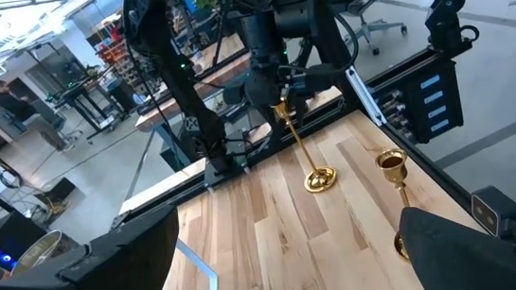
Relative to my fingers, the brass cup seen at (391, 160) is on my right.
The forward distance from the fingertips along the tool axis to the brass cup seen at (391, 160) is 23 centimeters.
